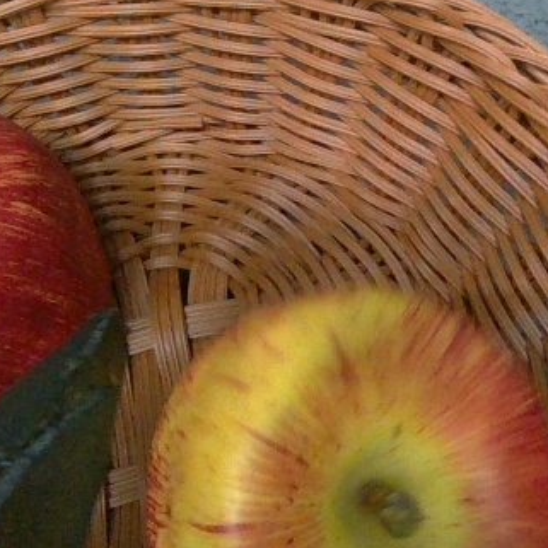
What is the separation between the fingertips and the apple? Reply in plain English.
About 18 millimetres straight-line.
